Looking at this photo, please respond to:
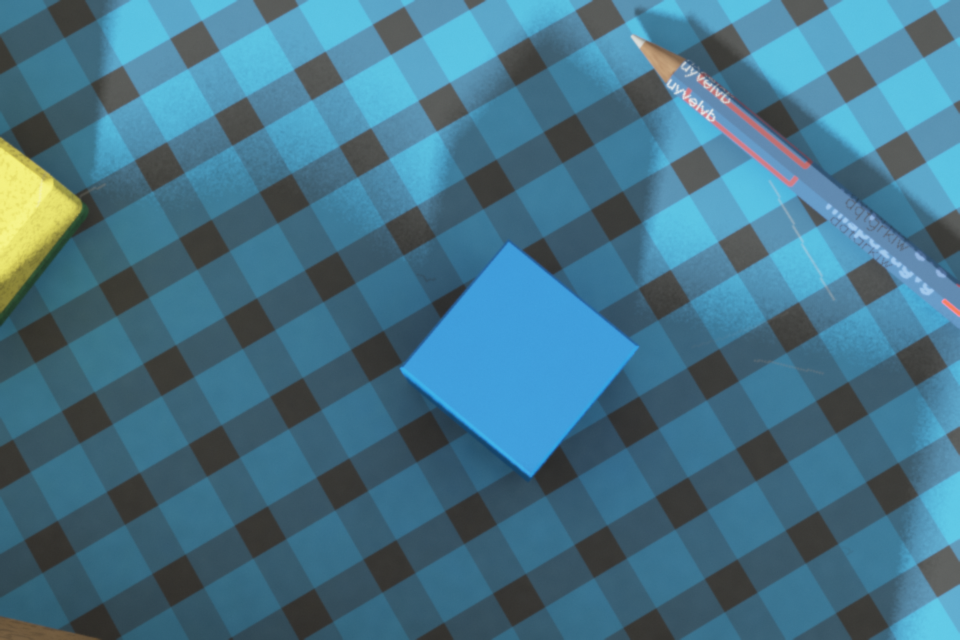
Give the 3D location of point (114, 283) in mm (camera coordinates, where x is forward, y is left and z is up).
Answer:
(443, 95, 9)

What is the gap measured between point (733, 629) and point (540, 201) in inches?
4.72

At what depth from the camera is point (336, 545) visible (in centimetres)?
43.4

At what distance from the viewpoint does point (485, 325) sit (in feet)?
1.313

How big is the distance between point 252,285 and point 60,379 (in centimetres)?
5.5

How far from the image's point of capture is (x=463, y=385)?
39.8 cm

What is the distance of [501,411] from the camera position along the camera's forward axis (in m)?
0.398

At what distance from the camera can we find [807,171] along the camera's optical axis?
0.436 m

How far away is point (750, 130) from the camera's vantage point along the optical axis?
1.434ft

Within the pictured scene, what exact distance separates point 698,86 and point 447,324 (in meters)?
0.096

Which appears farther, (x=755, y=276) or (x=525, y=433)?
(x=755, y=276)

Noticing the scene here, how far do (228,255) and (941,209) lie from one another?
18.5 centimetres

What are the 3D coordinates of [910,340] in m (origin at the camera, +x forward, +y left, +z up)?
(0.439, -0.111, -0.005)

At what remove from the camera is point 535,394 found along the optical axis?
0.398 meters

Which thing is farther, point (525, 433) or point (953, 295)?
point (953, 295)

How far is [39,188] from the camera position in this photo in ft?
1.336

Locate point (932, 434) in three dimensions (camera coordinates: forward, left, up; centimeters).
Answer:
(43.6, -11.5, -2.9)

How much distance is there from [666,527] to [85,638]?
14.8 centimetres

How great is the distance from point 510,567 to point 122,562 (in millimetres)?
99

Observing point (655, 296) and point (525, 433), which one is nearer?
point (525, 433)

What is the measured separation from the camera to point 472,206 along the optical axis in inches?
17.50
